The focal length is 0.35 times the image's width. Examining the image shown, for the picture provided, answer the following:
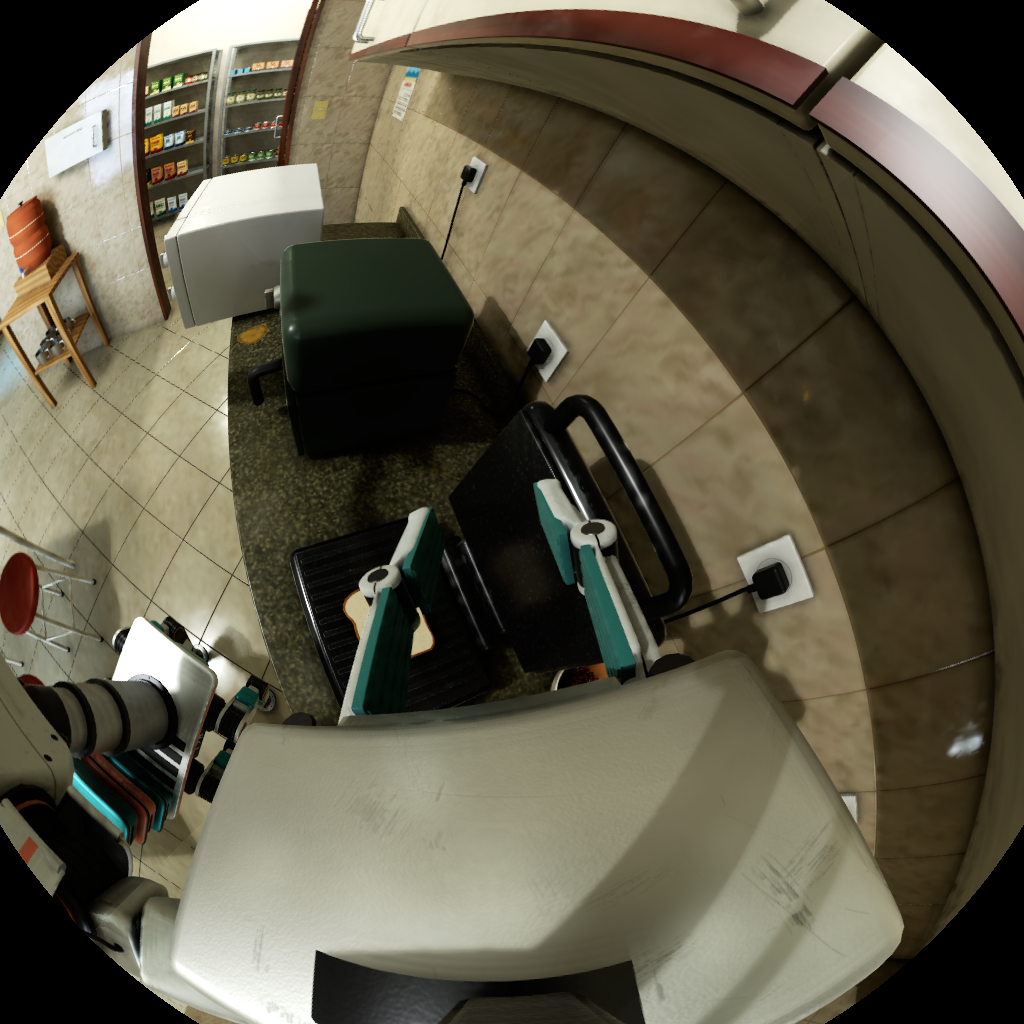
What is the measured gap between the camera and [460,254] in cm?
75.4

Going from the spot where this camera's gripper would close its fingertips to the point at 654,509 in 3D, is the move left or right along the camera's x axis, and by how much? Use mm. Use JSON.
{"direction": "right", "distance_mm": 131}

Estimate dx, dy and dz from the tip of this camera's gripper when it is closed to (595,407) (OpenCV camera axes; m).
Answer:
(0.087, -0.104, 0.143)

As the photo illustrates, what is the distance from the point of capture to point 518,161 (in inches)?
18.98

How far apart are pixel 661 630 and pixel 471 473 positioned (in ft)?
0.97

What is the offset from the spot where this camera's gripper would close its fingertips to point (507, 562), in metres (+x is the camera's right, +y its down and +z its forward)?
(0.006, 0.053, 0.269)

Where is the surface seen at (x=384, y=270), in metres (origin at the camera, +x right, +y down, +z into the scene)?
(-0.185, -0.350, 0.420)

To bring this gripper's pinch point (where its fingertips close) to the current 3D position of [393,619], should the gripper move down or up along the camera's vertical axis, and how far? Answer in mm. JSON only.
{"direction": "down", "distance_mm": 27}

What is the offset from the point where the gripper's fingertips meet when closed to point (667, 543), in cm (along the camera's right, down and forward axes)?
(14.1, 1.7, 11.0)

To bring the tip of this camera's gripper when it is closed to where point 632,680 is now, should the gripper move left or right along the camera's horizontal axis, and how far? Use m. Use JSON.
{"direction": "right", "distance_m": 0.039}

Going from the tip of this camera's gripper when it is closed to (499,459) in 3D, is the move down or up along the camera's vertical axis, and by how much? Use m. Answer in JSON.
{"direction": "up", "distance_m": 0.070}

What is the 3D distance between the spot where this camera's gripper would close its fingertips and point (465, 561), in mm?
362

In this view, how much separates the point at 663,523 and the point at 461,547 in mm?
315

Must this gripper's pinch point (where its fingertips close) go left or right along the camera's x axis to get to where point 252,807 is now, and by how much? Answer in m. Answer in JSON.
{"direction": "left", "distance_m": 0.030}

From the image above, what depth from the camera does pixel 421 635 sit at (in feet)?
1.52

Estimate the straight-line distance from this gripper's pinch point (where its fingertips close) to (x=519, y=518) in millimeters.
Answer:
237

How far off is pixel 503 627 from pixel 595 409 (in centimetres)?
32.0

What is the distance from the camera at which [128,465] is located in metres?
1.04

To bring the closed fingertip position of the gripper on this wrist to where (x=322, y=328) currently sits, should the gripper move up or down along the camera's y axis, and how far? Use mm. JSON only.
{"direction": "up", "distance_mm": 228}

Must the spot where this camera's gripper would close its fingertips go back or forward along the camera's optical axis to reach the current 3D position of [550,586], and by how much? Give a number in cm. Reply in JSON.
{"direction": "forward", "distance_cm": 21.7}
